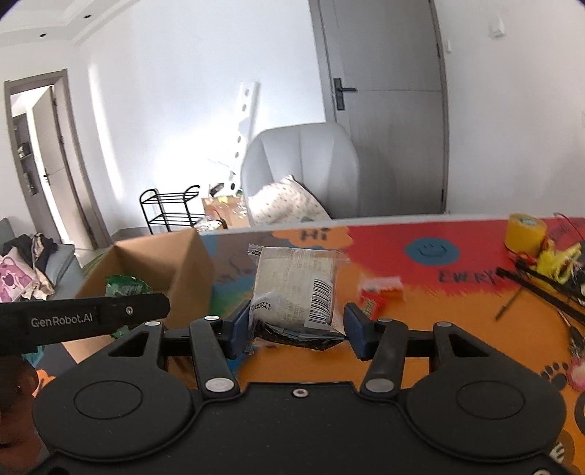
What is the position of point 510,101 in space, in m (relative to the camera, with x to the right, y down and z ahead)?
(0.866, -0.577, 0.764)

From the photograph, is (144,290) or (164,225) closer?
(144,290)

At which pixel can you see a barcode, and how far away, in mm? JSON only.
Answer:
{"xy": [320, 301], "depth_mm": 134}

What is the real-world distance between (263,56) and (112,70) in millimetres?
1511

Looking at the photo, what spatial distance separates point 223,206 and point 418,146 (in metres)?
1.431

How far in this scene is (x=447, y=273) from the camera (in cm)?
35.9

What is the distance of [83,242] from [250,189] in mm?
2721

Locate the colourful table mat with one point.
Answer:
(422, 325)

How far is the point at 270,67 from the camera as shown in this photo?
160.7cm

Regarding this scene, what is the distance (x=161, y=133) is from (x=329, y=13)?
5.306 ft

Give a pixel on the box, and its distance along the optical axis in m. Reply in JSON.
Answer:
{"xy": [190, 263], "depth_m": 0.315}

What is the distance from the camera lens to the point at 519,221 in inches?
14.04

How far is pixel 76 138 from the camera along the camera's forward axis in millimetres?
1893

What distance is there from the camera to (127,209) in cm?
240.5

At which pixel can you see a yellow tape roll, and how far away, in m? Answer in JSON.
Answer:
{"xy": [525, 230], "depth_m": 0.338}

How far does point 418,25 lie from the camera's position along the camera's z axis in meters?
1.284

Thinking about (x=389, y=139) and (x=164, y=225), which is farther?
(x=164, y=225)

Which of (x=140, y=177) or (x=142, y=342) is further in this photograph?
(x=140, y=177)

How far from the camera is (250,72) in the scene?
164.0cm

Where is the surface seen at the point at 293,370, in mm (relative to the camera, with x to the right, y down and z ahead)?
(-8, 134, 262)

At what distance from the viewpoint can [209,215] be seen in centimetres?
187.7
